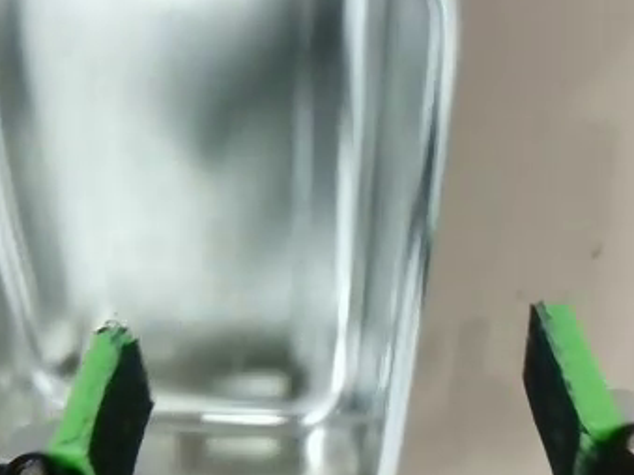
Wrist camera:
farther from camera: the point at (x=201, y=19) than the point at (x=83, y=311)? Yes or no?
no
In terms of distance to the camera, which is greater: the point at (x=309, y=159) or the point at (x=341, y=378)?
point at (x=341, y=378)
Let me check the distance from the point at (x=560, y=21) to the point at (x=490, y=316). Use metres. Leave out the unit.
0.095
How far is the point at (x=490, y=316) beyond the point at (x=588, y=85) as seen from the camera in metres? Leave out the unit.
0.042
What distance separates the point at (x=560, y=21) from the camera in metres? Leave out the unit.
0.159
